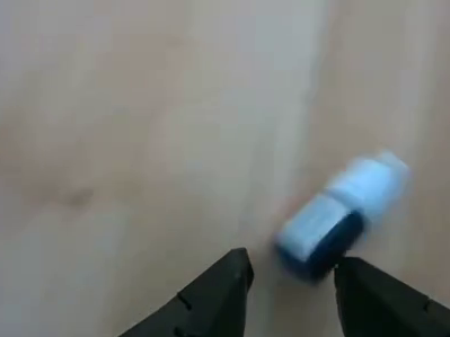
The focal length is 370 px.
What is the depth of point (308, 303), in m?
0.105
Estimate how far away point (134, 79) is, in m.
0.093
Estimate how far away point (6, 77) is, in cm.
8.5
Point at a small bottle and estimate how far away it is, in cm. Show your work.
Location: (317, 236)
Edges: (321, 192), (362, 231)
Size in pixels = sqrt((362 - 321)**2 + (231 - 192)**2) = 57 px
Actual size ~ 1.7 cm
Distance = focal length * actual size / size in pixels = 370 * 1.7 / 57 = 11.0 cm
